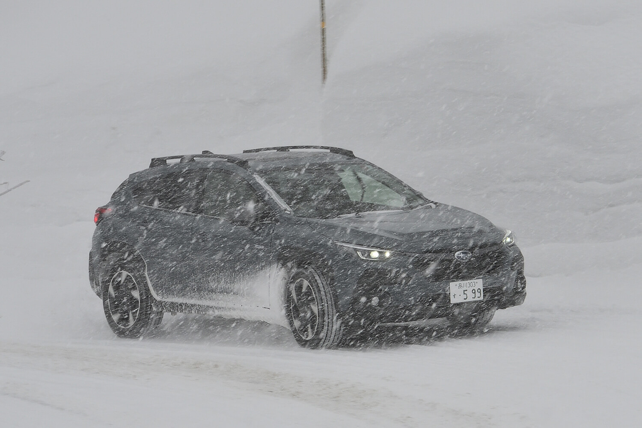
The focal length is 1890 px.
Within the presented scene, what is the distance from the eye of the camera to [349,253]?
46.4ft

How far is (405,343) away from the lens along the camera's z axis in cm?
1524

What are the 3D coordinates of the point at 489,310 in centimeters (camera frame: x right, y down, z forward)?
(141, 81, 1577)

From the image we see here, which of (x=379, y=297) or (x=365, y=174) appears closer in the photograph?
(x=379, y=297)

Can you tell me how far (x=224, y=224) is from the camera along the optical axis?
1620 centimetres

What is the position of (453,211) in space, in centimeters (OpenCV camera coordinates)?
(114, -2, 1631)

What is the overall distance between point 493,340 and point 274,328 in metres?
3.43

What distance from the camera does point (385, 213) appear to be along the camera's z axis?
15.7 m

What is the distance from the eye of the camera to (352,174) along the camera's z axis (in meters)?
17.3

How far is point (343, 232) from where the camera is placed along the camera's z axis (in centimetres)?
1445

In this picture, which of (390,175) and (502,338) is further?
(390,175)

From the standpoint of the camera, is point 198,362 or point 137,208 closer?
point 198,362

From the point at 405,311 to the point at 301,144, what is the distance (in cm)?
2275

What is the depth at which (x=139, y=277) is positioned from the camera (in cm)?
1791

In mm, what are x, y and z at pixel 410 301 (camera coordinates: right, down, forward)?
(673, 657, 14195)

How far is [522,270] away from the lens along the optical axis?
1580 cm

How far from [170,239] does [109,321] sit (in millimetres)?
1727

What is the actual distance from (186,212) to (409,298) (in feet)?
12.0

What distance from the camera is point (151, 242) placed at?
17672 mm

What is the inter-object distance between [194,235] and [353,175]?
5.38 ft

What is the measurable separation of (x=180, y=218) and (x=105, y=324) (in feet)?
10.2
